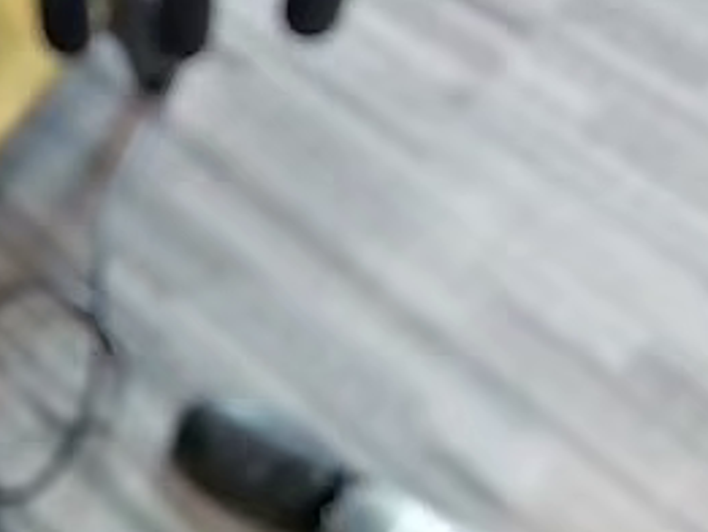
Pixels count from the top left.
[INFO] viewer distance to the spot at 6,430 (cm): 57.2
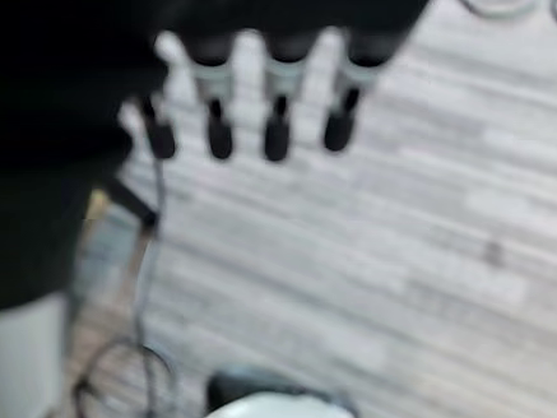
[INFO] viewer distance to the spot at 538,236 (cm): 57.2
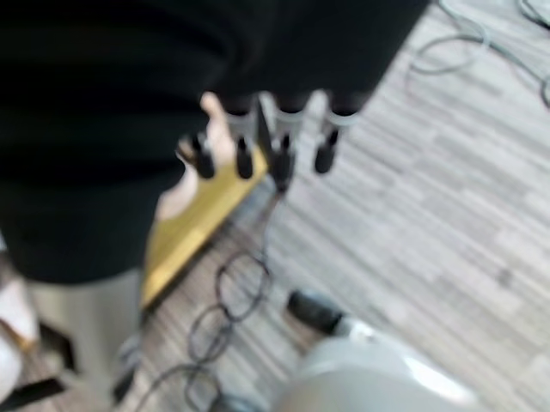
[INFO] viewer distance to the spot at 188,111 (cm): 6.2
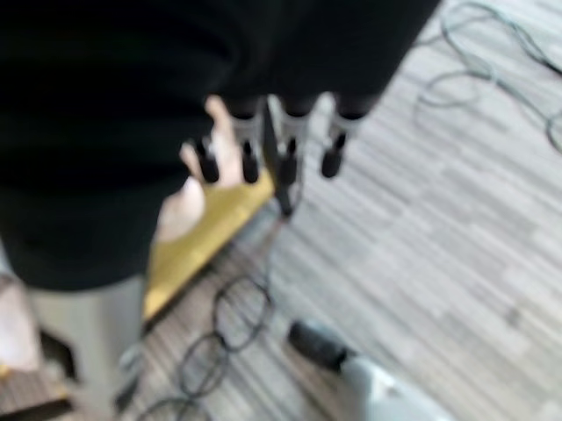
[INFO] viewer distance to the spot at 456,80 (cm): 70.4
